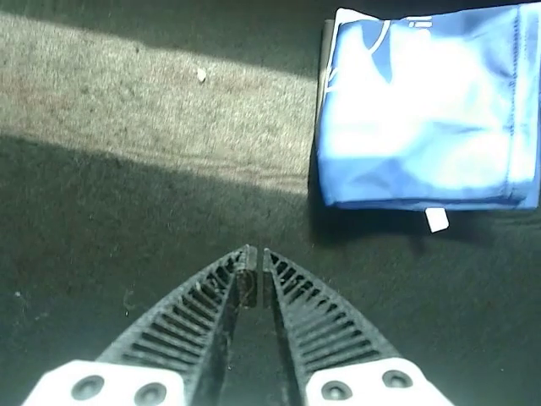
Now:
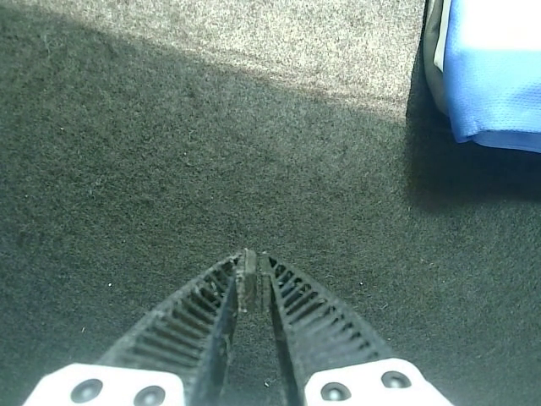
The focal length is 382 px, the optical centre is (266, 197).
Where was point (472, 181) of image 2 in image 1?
[353, 224]
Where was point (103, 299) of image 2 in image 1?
[123, 320]
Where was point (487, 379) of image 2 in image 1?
hidden
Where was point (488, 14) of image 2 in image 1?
[336, 134]
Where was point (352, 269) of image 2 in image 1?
hidden
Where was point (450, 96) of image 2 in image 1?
[319, 183]
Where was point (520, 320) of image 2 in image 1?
[391, 312]
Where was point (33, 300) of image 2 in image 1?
[79, 324]
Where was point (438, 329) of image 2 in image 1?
hidden
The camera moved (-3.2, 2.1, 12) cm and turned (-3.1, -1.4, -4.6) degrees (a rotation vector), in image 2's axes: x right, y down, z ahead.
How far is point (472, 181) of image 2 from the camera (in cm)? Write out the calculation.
Match in image 1: (353, 224)
Lens distortion: small
Without the rotation = (353, 224) rotated by (3.1, 1.4, 4.6) degrees = (361, 211)
Shift in x = 361 − 472 = -111 px
Pixels from centre = 361 − 266 = 95 px
Depth = (focal length × move right − pixels from centre × move ahead) ÷ shift = (382 × (-3.2) − 95 × 12) ÷ (-111) = (-1222.4 − 1140) ÷ (-111) = -2362.4 ÷ (-111) = 21.3 cm
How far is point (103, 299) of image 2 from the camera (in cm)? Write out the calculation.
Match in image 1: (123, 320)
Lens distortion: small
Without the rotation = (123, 320) rotated by (3.1, 1.4, 4.6) degrees = (127, 285)
Shift in x = 127 − 103 = 24 px
Pixels from centre = 127 − 266 = -139 px
Depth = (focal length × move right − pixels from centre × move ahead) ÷ shift = (382 × (-3.2) − (-139) × 12) ÷ 24 = (-1222.4 − (-1668)) ÷ 24 = 445.6 ÷ 24 = 18.6 cm
